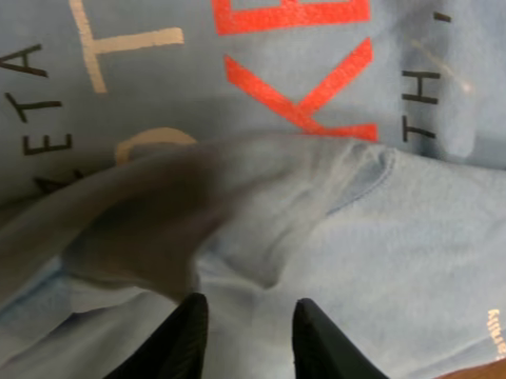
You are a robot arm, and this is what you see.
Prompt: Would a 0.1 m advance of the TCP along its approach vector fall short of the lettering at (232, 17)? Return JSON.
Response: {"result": false}

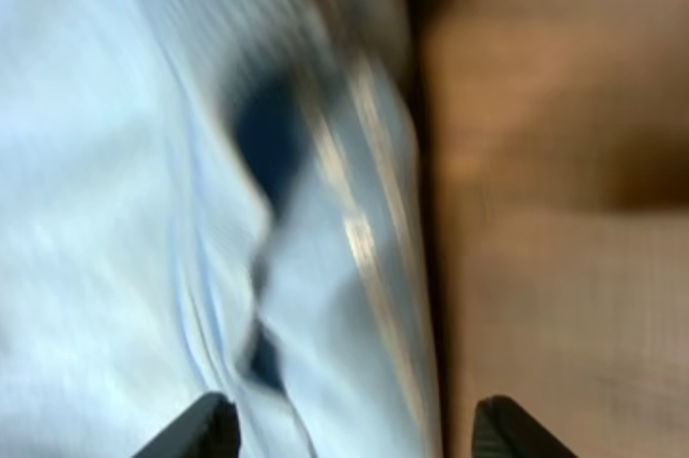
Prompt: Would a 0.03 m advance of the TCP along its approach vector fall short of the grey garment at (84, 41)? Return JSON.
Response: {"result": true}

